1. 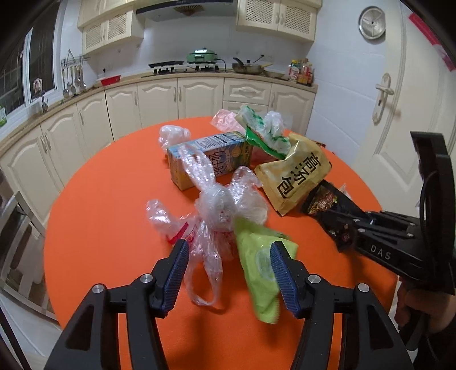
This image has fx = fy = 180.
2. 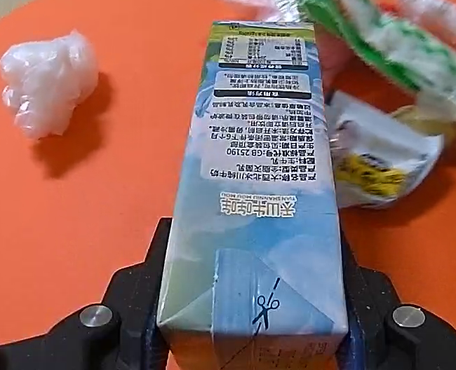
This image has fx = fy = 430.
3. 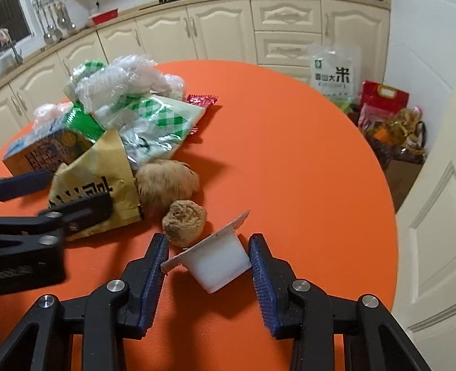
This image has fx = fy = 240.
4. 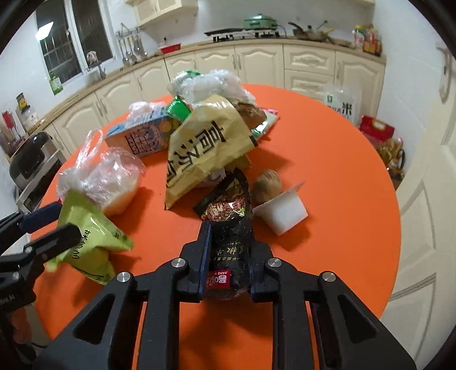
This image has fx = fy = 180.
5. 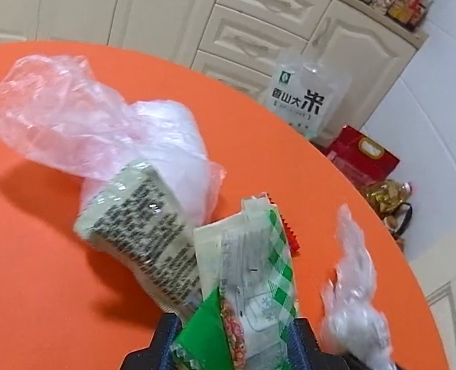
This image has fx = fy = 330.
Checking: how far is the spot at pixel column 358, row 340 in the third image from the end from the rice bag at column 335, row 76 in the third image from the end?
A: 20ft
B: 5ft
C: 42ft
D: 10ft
B
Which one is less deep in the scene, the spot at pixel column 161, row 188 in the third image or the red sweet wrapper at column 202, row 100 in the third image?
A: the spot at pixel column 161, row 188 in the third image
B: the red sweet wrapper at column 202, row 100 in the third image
A
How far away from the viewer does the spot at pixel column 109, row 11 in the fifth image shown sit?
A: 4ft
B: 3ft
A
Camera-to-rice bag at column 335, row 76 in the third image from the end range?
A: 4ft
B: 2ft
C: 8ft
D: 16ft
A
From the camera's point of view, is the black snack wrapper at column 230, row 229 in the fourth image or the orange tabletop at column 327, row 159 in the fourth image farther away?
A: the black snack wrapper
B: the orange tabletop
B
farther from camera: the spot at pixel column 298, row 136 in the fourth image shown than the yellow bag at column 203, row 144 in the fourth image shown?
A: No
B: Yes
B
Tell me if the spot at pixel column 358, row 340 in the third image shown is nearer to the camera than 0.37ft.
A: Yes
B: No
A
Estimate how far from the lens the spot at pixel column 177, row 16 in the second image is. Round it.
1ft
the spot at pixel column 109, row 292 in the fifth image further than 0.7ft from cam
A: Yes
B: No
B
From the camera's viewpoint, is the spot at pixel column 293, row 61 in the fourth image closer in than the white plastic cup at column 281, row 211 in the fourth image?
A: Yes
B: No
B
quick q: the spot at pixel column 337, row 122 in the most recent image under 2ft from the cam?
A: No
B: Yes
A
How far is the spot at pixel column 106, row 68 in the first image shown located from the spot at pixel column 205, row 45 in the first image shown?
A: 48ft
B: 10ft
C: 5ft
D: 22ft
C
